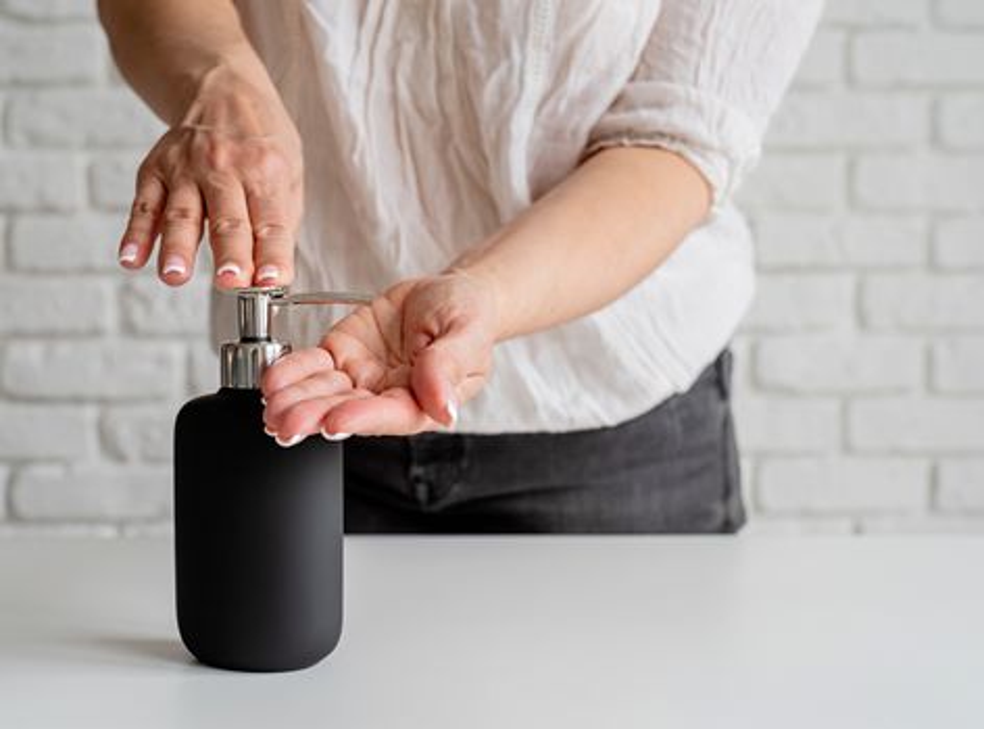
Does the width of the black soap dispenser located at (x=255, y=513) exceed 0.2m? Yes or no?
no
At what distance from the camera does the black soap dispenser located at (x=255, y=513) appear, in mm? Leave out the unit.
1017
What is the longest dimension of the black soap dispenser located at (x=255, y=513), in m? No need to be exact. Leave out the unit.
0.18
